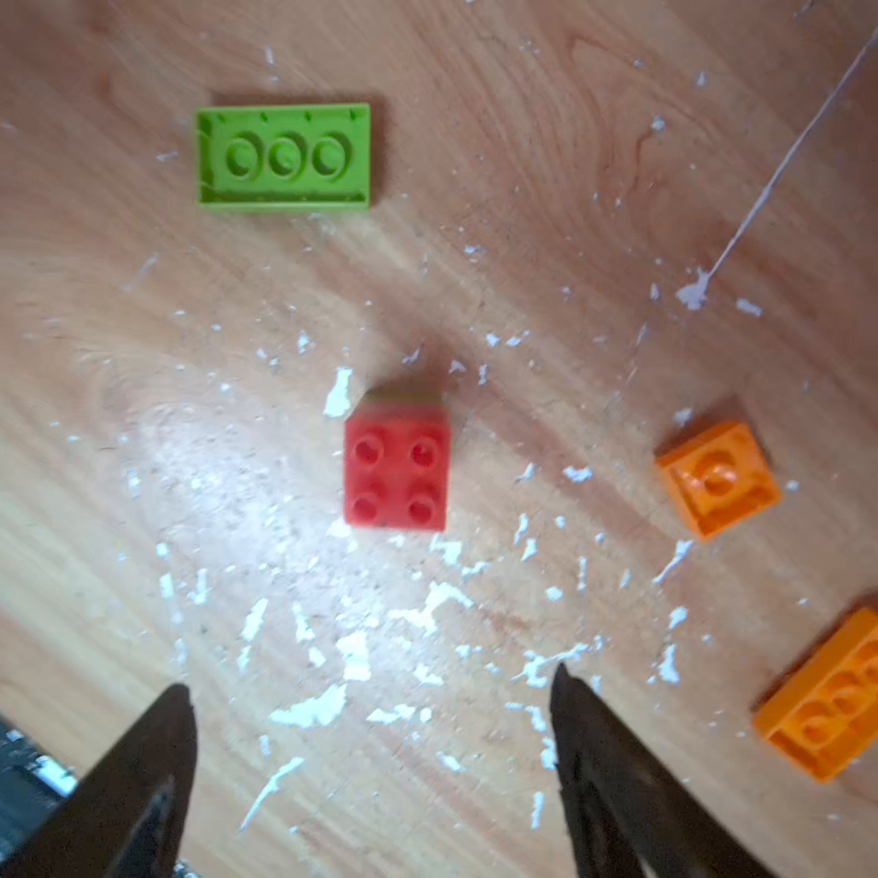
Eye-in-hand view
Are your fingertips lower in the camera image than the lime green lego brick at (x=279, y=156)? yes
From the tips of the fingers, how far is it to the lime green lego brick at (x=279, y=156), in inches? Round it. 7 inches
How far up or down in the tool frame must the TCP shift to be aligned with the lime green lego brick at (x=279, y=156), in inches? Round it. 4 inches up
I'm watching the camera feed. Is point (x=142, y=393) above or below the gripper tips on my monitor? above
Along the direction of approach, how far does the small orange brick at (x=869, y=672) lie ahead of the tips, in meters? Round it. 0.07 meters
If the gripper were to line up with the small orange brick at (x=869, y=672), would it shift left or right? right
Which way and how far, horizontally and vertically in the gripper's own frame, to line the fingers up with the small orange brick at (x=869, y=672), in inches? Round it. 8 inches right, then 3 inches down
